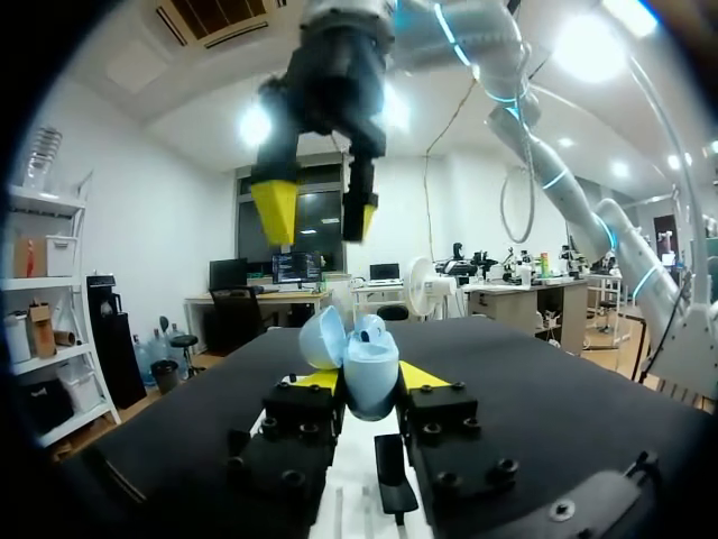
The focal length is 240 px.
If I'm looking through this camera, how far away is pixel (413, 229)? Somewhere near 2818 mm.
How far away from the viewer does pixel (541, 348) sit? About 352 mm.
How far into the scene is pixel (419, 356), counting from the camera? Its depth is about 419 mm.
